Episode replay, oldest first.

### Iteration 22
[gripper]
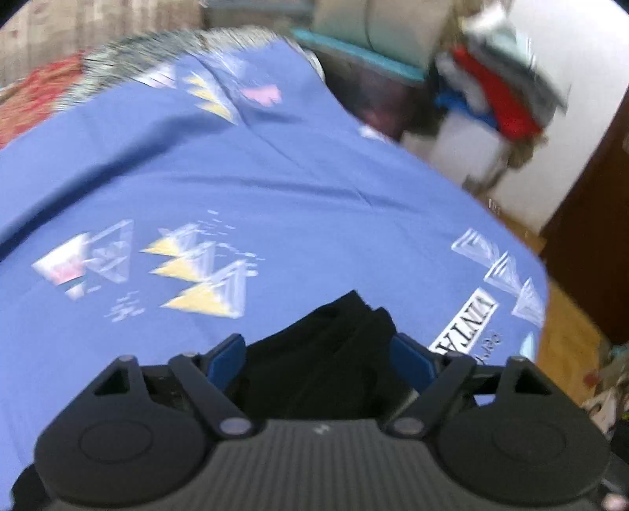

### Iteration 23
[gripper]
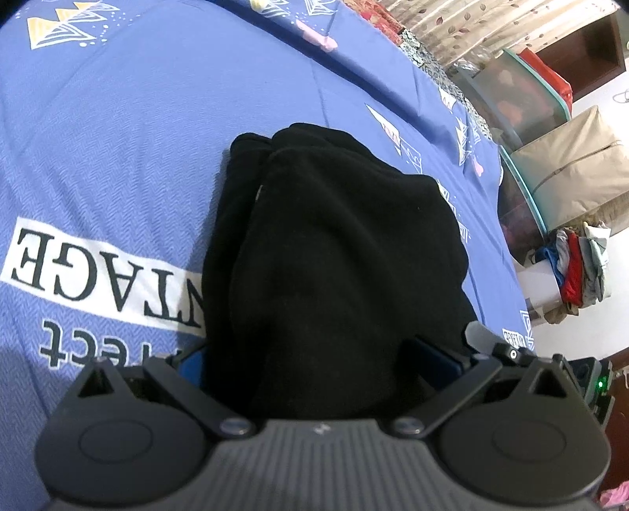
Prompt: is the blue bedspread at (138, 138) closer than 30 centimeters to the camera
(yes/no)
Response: Yes

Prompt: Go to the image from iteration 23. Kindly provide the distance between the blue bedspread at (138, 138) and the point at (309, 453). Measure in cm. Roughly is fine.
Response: Around 19 centimeters.

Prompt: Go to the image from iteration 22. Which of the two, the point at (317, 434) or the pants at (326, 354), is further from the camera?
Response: the pants at (326, 354)

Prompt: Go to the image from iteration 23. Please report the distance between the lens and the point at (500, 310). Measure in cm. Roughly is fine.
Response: Maybe 44 centimeters.

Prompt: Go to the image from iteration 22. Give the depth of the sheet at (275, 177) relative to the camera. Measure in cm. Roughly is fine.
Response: Estimated at 38 centimeters.

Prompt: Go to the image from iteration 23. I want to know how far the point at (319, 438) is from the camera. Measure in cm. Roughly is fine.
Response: It's about 6 centimeters away.

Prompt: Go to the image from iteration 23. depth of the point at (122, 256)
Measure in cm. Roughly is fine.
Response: The camera is 12 centimeters from the point at (122, 256).

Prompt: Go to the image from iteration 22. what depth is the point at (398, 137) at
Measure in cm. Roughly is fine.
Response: The depth is 58 centimeters.

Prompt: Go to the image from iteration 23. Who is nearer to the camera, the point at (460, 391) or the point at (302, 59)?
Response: It looks like the point at (460, 391) is nearer.

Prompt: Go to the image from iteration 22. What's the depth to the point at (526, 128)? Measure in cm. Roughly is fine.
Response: Approximately 38 centimeters.

